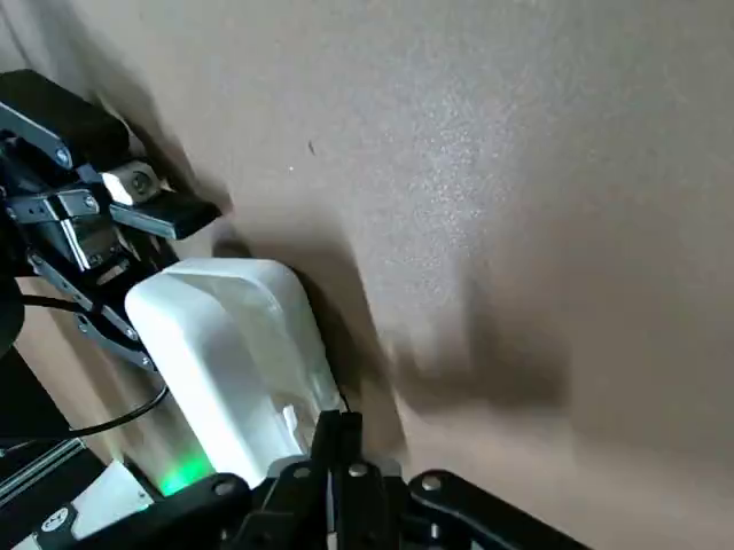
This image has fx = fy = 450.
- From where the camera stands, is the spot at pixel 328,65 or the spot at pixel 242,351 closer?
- the spot at pixel 328,65
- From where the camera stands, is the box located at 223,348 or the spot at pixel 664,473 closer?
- the spot at pixel 664,473
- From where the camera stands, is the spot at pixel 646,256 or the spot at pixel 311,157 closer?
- the spot at pixel 646,256
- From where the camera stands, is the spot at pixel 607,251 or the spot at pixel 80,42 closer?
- the spot at pixel 607,251
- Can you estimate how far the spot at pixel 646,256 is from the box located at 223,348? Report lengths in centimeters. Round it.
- about 12cm
